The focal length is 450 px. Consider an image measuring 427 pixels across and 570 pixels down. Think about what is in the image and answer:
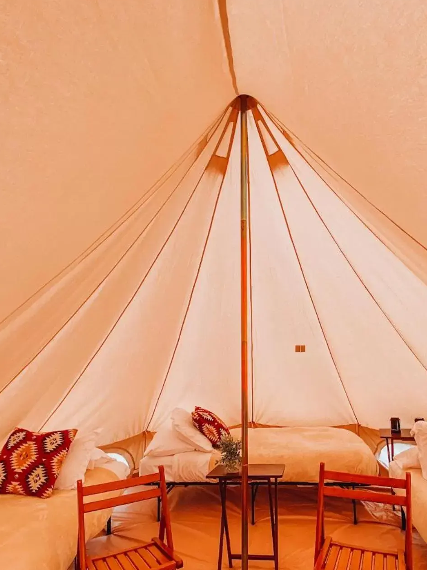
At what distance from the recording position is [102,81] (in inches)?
65.9

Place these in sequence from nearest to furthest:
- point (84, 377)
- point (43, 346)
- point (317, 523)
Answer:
1. point (317, 523)
2. point (43, 346)
3. point (84, 377)

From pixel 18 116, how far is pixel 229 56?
3.60 feet

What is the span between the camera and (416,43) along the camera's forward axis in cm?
134

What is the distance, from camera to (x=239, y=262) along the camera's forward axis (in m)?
3.88

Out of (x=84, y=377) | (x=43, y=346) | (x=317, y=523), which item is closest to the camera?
(x=317, y=523)

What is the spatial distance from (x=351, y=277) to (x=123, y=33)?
7.73 ft

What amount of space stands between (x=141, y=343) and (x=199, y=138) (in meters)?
1.77

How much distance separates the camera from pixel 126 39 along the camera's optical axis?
63.9 inches

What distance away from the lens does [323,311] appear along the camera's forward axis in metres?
3.77

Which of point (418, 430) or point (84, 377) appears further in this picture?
point (84, 377)

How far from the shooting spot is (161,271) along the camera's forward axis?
3433 mm

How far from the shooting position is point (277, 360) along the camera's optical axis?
432cm

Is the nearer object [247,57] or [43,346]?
[247,57]

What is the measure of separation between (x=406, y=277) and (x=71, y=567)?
2.95m

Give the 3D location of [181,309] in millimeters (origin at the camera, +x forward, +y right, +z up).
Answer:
(3950, -266, -229)

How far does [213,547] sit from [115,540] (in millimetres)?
740

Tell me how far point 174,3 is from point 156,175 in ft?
2.93

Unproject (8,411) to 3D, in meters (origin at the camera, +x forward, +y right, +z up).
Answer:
(3.07, -1.38, -0.87)

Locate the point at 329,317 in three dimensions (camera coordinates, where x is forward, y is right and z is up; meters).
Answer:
(3.77, 1.01, -0.29)

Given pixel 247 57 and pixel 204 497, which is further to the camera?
pixel 204 497

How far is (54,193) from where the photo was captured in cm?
185

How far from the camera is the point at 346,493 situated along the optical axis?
76.7 inches
